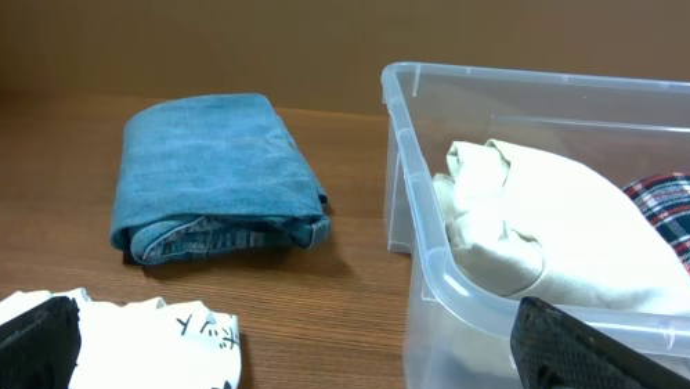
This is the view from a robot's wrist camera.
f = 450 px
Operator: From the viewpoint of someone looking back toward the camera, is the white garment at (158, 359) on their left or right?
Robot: right
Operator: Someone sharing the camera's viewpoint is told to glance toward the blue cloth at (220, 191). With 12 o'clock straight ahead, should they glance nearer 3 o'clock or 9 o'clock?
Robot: 9 o'clock
